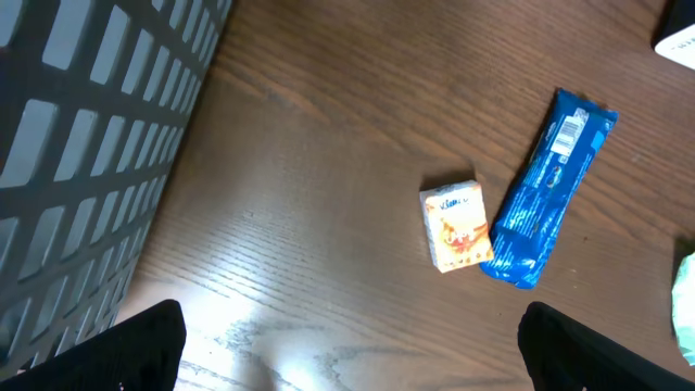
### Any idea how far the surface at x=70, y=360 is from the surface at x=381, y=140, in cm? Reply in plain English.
As the crow flies, the surface at x=70, y=360 to the surface at x=381, y=140 is 28.9 cm.

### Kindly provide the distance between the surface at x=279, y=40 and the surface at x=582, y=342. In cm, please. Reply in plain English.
Measured in 3D, the distance from the surface at x=279, y=40 to the surface at x=582, y=342 is 30.9 cm.

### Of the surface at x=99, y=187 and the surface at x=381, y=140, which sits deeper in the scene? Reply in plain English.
Of the surface at x=99, y=187 and the surface at x=381, y=140, the one sitting further away is the surface at x=381, y=140.

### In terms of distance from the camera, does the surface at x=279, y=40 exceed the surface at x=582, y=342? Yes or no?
Yes.

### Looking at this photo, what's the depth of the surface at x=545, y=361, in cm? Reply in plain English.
The distance between the lens and the surface at x=545, y=361 is 8.3 cm.

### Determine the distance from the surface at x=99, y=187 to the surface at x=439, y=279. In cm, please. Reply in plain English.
Between the surface at x=99, y=187 and the surface at x=439, y=279, the distance is 29.3 cm.

